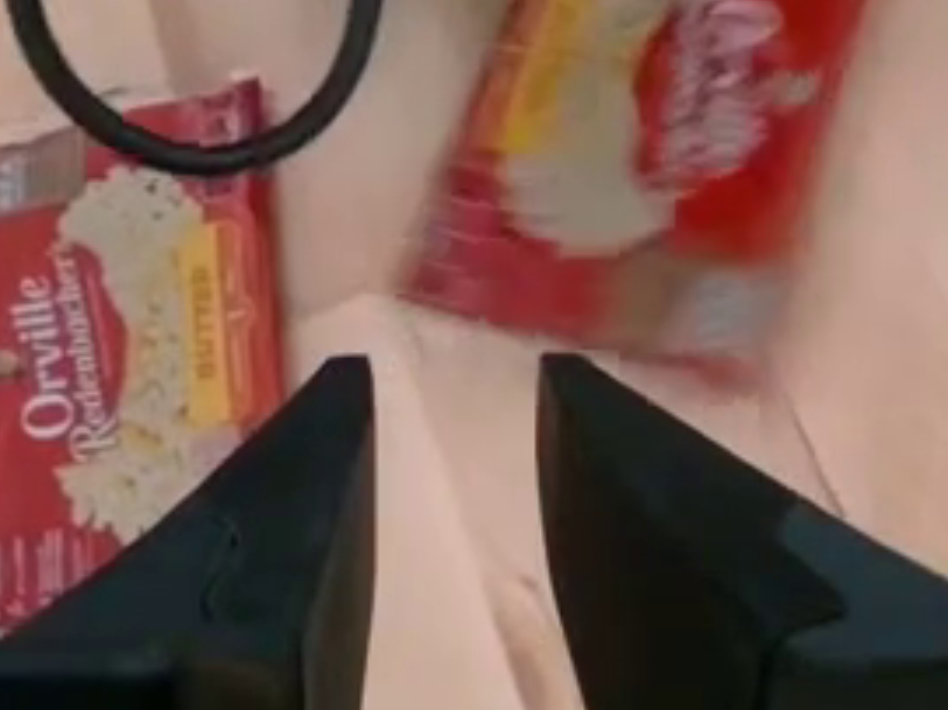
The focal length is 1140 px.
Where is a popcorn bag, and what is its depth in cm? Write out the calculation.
Location: (613, 229)
Edges: (507, 29), (822, 122)
Size in the image = sqrt((822 - 507)**2 + (122 - 29)**2) = 328 px
True size ~ 9.6 cm
Depth = focal length * true size / size in the image = 1140 * 9.6 / 328 = 33.4 cm
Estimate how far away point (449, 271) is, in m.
0.323
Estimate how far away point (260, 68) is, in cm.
37.5
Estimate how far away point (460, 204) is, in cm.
32.8
